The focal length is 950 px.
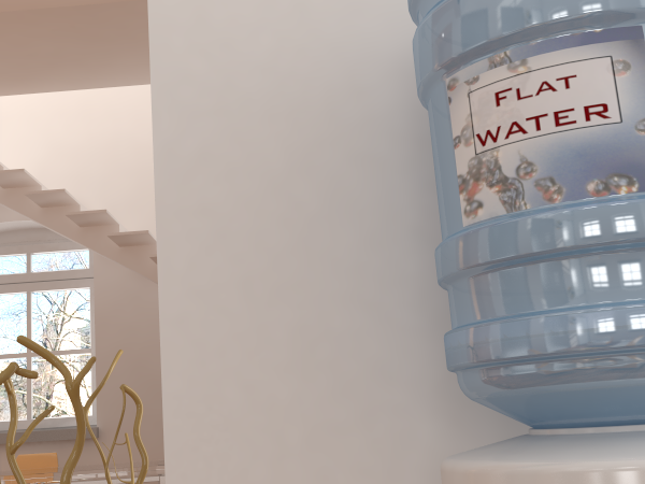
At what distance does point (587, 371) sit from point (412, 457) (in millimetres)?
439

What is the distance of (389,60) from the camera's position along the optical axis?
54.9 inches

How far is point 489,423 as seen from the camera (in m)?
1.30

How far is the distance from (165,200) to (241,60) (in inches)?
9.3

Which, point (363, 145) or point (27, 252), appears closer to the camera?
point (363, 145)

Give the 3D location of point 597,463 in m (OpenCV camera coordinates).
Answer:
(0.24, 0.19, 0.87)

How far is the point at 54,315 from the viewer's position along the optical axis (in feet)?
32.3

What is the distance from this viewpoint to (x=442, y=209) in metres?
1.08

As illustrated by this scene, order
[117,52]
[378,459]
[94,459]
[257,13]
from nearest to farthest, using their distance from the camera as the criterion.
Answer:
1. [378,459]
2. [257,13]
3. [117,52]
4. [94,459]

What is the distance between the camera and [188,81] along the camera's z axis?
139 centimetres

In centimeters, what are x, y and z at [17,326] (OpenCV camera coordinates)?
(-317, 88, 981)

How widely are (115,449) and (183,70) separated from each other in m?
6.59

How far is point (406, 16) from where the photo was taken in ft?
4.61

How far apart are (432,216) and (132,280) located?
6670 millimetres

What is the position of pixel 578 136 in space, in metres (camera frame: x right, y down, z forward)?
(0.25, -0.10, 0.94)

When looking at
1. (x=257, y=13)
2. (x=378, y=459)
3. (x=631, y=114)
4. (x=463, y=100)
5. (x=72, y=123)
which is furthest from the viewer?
(x=72, y=123)

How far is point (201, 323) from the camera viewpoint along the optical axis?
1.32 meters

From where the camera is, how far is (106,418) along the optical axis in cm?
758

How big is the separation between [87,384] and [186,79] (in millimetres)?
8775

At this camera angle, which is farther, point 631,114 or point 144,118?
point 144,118

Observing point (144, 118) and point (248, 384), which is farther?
point (144, 118)

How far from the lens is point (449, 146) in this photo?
41.2 inches

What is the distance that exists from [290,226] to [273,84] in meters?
0.21
